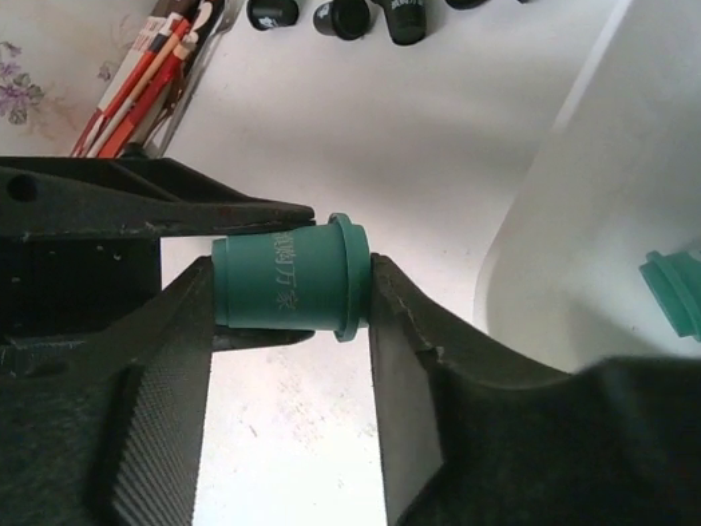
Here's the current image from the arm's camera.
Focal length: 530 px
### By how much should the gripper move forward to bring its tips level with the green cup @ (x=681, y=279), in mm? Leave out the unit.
21

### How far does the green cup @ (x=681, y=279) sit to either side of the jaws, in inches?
right 5.8

